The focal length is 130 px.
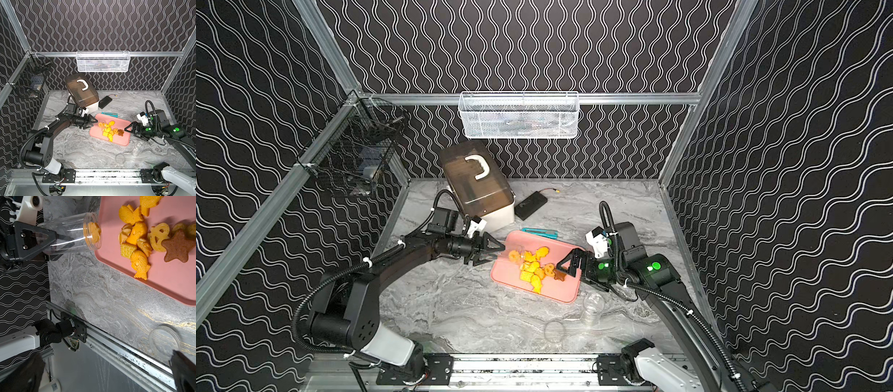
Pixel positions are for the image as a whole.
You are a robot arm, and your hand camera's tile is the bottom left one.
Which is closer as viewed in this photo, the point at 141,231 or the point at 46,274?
the point at 141,231

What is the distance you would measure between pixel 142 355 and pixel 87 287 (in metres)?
0.263

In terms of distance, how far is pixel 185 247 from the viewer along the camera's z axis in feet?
0.639

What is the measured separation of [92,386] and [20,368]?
1.816 feet

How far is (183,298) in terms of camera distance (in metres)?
0.234

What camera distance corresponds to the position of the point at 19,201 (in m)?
0.280

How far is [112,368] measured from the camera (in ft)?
1.409

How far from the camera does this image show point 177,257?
206 mm

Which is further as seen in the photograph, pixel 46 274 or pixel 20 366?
pixel 46 274

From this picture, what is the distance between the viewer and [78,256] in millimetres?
486

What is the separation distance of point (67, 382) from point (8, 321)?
420 mm

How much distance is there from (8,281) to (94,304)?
1.606ft

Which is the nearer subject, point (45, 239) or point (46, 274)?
point (45, 239)

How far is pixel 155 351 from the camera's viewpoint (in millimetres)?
301

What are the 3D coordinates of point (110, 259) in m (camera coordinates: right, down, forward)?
(0.035, -0.091, 0.362)

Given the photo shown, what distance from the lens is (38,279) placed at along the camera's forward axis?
30.16 inches

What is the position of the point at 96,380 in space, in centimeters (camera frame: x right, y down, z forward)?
(-0.2, 29.9, 51.2)
